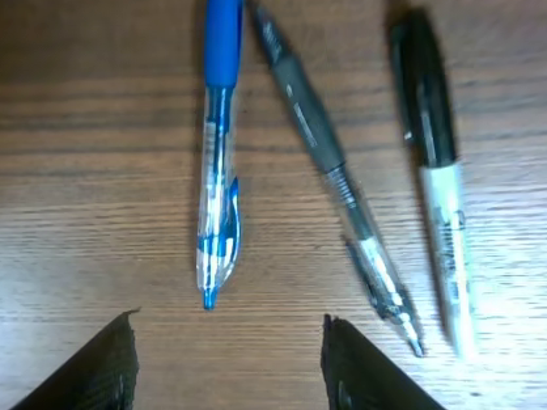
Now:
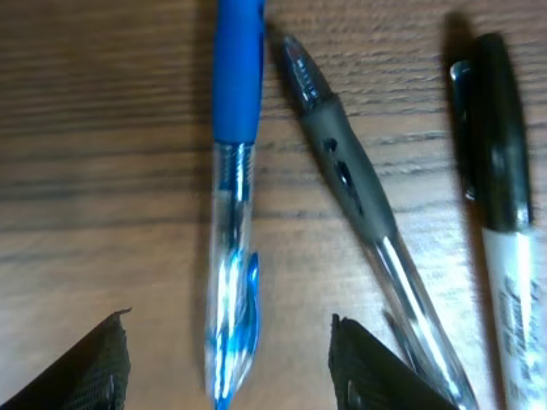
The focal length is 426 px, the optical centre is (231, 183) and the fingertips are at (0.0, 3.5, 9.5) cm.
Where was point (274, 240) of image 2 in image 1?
[251, 169]
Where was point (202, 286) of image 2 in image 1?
[196, 203]
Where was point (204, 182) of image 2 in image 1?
[198, 121]
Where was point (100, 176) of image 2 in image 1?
[123, 112]
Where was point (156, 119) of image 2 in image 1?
[164, 70]
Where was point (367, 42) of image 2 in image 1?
[325, 12]
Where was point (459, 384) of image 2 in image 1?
[401, 297]
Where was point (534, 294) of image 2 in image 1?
[461, 220]
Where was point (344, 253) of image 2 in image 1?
[309, 183]
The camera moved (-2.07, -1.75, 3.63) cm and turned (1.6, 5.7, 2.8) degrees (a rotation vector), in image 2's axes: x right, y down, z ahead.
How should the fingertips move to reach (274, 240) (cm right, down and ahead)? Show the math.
In image 1: (251, 169)
Lens distortion: small
Corrected for the turn = (251, 169) rotated by (-1.6, -5.7, -2.8) degrees = (208, 181)
Parallax in x = 208 - 274 = -66 px
Pixels from centre = 208 - 231 = -23 px
Depth = (focal length · move right - pixels from centre · move ahead) / parallax = (426 · (-2.07) - (-23) · 3.63) / (-66) = (-881.82 - (-83.49)) / (-66) = -798.33 / (-66) = 12.1 cm
Right of the camera = (x - centre x) · depth / focal length = (274 - 231) · 12.1 / 426 = 1.2 cm
Down from the camera = (y - centre y) · depth / focal length = (240 - 183) · 12.1 / 426 = 1.6 cm
From the fingertips = (right, down, depth) - fingertips = (1.2, 1.6, 12.1) - (0.0, 3.5, 9.5) = (1.2, -1.9, 2.6) cm
Is that point where the fingertips would close? no
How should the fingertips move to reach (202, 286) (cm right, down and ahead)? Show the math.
In image 1: (196, 203)
Lens distortion: small
Corrected for the turn = (196, 203) rotated by (-1.6, -5.7, -2.8) degrees = (154, 218)
Parallax in y = 218 - 286 = -68 px
Pixels from centre = 218 - 183 = 35 px
Depth = (focal length · move down - pixels from centre · move ahead) / parallax = (426 · (-1.75) - 35 · 3.63) / (-68) = (-745.5 - 127.05) / (-68) = -872.55 / (-68) = 12.8 cm
Right of the camera = (x - centre x) · depth / focal length = (202 - 231) · 12.8 / 426 = -0.9 cm
Down from the camera = (y - centre y) · depth / focal length = (286 - 183) · 12.8 / 426 = 3.1 cm
From the fingertips = (right, down, depth) - fingertips = (-0.9, 3.1, 12.8) - (0.0, 3.5, 9.5) = (-0.9, -0.4, 3.3) cm
Is that point where the fingertips would close? no
